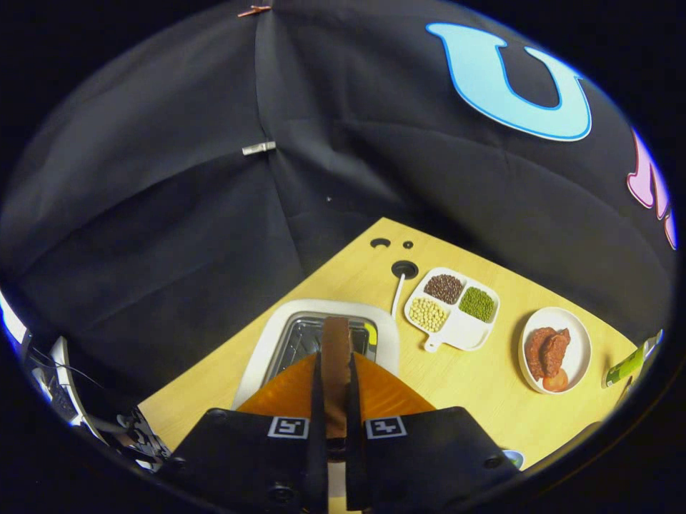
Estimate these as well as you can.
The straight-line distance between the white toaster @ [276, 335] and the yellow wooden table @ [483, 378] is 32.0 centimetres.
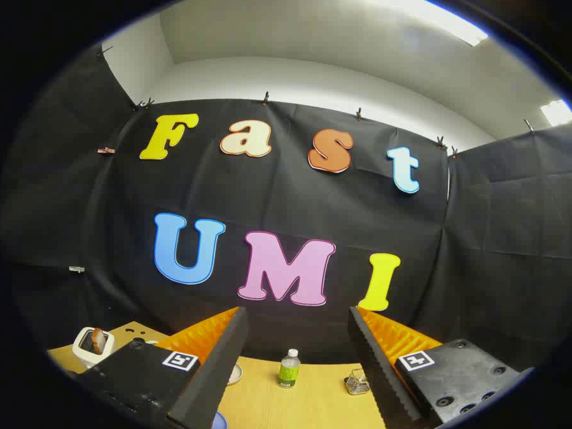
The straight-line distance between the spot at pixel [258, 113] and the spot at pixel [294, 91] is 42.2 centimetres.
